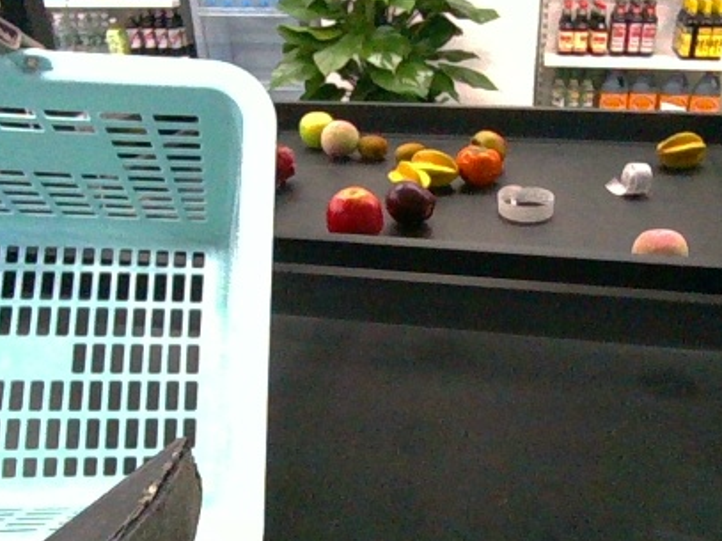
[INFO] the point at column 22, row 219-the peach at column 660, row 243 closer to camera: The point at column 22, row 219
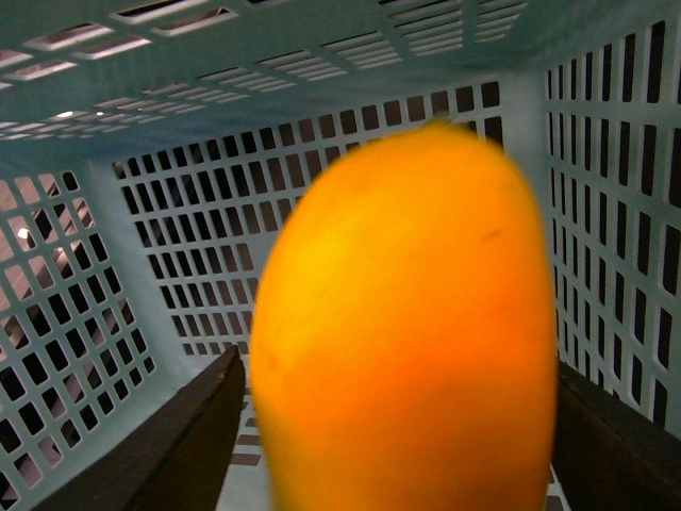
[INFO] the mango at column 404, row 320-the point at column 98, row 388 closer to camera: The mango at column 404, row 320
